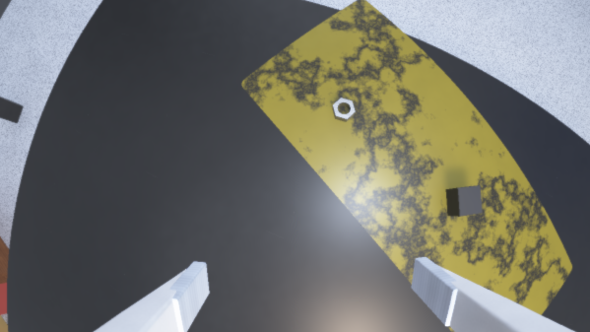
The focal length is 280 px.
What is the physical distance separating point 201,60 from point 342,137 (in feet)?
0.784

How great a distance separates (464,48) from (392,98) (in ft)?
3.934

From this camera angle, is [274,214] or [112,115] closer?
[274,214]

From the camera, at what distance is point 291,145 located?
35.1 centimetres

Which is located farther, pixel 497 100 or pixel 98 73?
pixel 98 73

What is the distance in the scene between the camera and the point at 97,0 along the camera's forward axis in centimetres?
139.1

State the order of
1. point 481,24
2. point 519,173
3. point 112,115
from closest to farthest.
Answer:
point 519,173, point 112,115, point 481,24

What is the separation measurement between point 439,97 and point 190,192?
0.372m

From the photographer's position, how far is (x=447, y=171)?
331 millimetres

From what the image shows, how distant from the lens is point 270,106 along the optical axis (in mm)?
360

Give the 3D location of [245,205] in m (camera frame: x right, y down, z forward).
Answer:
(-0.063, 0.050, 0.345)

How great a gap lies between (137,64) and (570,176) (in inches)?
30.69

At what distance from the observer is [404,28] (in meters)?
1.177

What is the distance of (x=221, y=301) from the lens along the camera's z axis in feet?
1.081

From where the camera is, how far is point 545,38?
44.06 inches

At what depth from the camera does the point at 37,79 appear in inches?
53.02

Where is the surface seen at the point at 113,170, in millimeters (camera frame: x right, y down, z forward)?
(-283, 8, 366)
